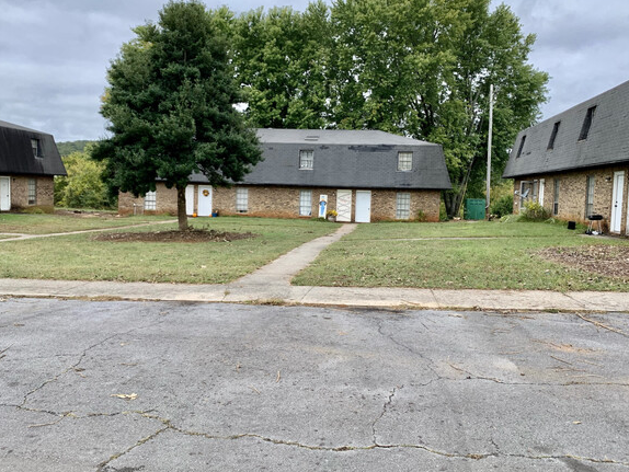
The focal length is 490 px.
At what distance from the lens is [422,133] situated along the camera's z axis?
43412 millimetres

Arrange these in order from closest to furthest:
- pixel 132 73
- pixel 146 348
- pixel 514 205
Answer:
1. pixel 146 348
2. pixel 132 73
3. pixel 514 205

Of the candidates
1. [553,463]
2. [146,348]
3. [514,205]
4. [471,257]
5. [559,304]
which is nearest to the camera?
[553,463]

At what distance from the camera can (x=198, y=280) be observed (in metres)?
9.02

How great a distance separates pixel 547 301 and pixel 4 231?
65.7ft

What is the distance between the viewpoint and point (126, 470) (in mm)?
2893

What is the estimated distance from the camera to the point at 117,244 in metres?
15.4

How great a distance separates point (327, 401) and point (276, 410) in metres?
0.41

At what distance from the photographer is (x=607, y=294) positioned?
7.97 m

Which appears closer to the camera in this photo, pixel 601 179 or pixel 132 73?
pixel 132 73

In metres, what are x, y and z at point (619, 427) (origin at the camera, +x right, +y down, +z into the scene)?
(2.11, 1.32, 3.40)

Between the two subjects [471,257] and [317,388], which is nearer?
[317,388]

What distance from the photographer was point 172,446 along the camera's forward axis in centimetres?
316

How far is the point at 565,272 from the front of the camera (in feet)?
32.7

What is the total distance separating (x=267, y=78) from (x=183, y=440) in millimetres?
40982

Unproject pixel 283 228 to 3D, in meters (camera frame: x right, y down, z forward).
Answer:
(-1.51, -0.37, 23.81)

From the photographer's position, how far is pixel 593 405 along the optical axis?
377cm

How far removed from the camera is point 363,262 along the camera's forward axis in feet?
37.2

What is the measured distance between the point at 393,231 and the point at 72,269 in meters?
15.4

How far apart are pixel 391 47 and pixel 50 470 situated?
4028cm

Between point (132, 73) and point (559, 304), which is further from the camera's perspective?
point (132, 73)

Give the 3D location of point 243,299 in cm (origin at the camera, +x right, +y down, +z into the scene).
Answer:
(-108, 97, 756)

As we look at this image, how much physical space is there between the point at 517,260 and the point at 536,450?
9.24 metres
